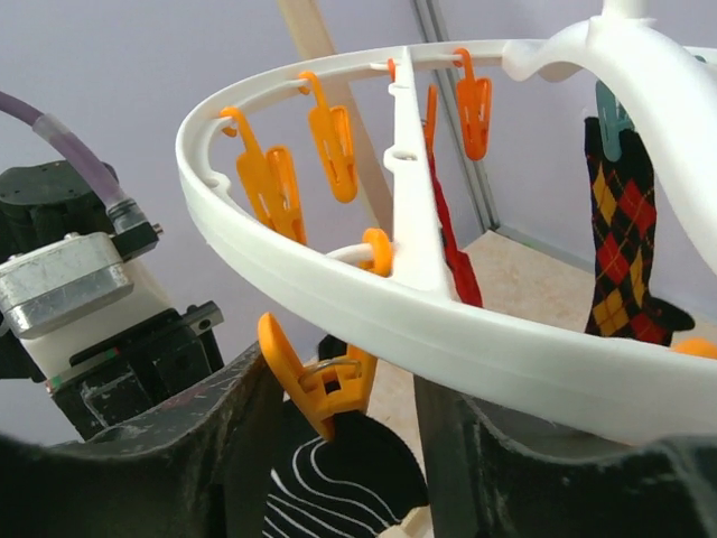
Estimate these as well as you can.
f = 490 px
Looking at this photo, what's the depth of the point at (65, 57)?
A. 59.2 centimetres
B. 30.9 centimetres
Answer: A.
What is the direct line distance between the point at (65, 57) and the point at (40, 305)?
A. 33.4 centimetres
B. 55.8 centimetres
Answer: B.
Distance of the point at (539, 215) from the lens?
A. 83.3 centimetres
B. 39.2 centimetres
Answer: A.
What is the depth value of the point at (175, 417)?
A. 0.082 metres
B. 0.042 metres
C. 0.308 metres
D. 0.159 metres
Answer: A.
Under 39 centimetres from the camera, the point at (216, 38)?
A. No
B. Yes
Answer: A.
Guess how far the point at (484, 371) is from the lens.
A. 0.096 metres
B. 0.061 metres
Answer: A.
